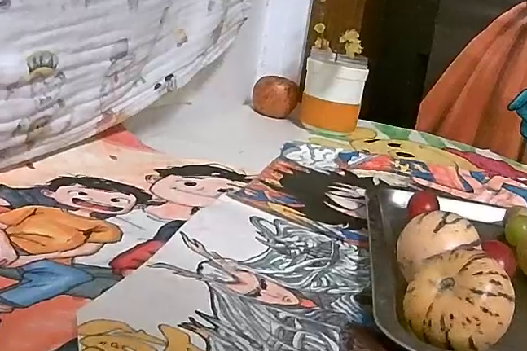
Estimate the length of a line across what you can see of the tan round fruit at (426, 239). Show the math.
Actual size ≈ 4.5 cm
Endpoints: (396, 255), (466, 219)
Apparent size = √((466 - 396)² + (255 - 219)²) = 79 px
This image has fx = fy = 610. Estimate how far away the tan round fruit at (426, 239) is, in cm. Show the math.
Distance = focal length · actual size / apparent size = 610 · 4.5 / 79 = 34.7 cm
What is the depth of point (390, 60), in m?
1.026
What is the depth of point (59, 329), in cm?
24.1
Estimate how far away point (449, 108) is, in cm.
101.7
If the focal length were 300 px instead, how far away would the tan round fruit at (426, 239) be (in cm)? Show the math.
Distance = focal length · actual size / apparent size = 300 · 4.5 / 79 = 17.1 cm
